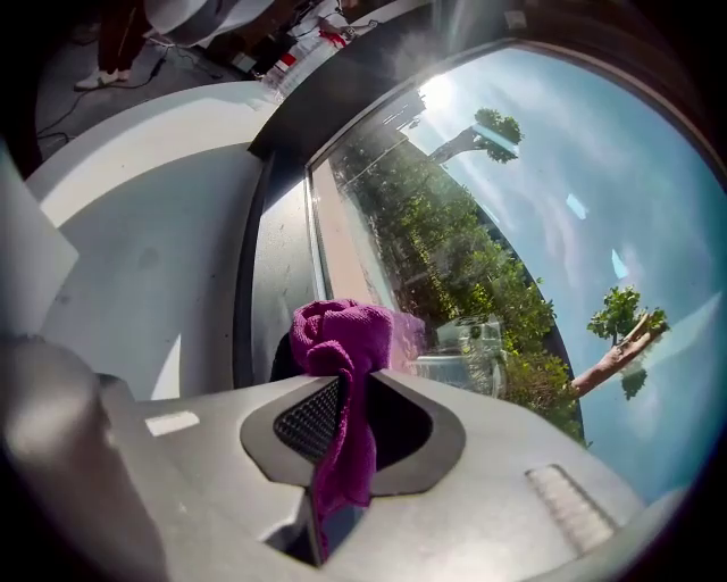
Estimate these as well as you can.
- deeper of the spot at [366, 368] and the spot at [320, 186]: the spot at [320, 186]
- camera distance the spot at [274, 173] minus the spot at [318, 373]: 136 mm
- the spot at [331, 327] distance from viewpoint: 109 mm
- the spot at [252, 192] observed depth: 235 mm
